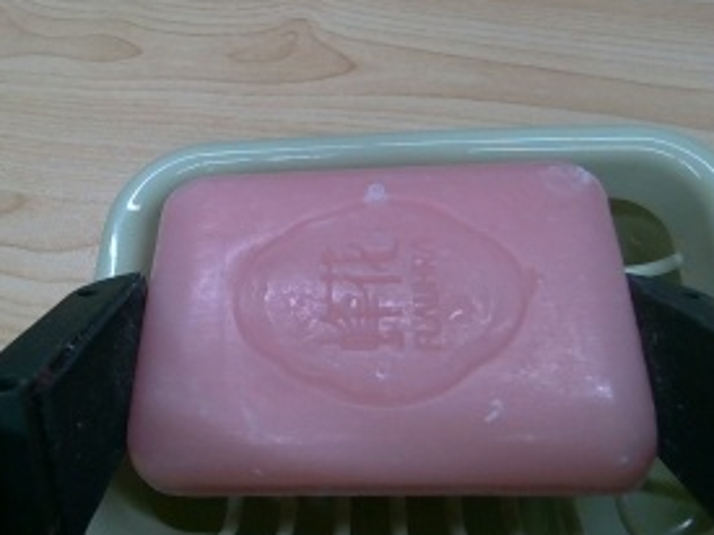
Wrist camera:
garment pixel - garment not found
